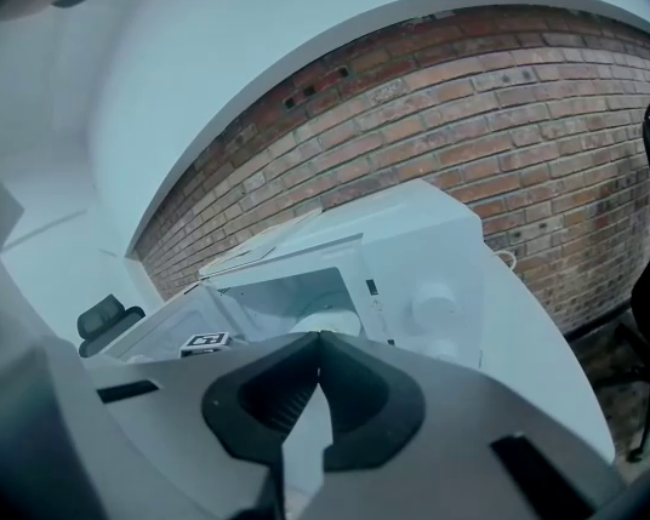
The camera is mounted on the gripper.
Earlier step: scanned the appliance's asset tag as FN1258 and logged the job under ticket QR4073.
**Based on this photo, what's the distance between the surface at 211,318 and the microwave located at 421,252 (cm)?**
38.5 cm.

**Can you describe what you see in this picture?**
My gripper is in front of an open white microwave on a white surface, with a red brick wall behind it and office chairs at the sides.

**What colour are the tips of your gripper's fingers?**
Black

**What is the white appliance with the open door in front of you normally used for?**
Heating food

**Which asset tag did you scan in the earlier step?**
FN1258

